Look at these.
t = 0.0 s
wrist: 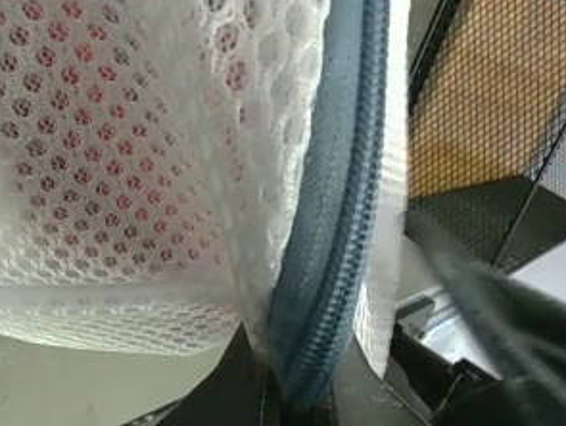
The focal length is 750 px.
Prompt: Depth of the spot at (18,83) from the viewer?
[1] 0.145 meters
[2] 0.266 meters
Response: [1] 0.145 meters

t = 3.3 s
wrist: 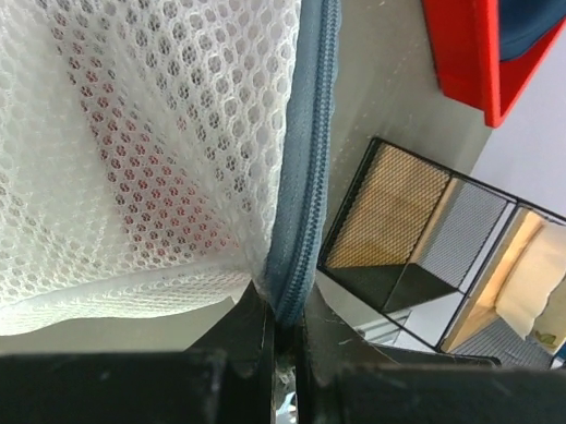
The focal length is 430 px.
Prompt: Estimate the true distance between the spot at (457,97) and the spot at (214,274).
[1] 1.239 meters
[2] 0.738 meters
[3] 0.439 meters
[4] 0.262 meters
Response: [3] 0.439 meters

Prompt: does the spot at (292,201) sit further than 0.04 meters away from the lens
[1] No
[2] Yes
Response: [2] Yes

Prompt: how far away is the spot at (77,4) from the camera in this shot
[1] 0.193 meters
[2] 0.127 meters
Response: [2] 0.127 meters

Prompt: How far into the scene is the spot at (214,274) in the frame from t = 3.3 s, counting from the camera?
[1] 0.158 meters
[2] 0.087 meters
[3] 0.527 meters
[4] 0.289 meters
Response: [1] 0.158 meters

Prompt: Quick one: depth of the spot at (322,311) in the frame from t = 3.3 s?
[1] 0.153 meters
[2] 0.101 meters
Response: [2] 0.101 meters

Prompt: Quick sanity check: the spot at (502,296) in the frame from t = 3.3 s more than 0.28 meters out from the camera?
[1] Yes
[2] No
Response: [1] Yes

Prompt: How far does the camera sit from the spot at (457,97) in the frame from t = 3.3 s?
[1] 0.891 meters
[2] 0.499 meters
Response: [2] 0.499 meters

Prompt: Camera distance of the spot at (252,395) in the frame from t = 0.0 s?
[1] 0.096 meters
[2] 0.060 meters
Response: [1] 0.096 meters

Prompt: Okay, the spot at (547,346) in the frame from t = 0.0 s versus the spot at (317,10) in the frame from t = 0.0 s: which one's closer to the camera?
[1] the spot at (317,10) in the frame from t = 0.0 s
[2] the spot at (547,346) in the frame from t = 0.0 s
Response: [1] the spot at (317,10) in the frame from t = 0.0 s

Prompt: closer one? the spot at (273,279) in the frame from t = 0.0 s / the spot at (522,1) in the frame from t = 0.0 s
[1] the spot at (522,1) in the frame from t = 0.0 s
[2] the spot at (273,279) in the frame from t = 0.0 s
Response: [2] the spot at (273,279) in the frame from t = 0.0 s

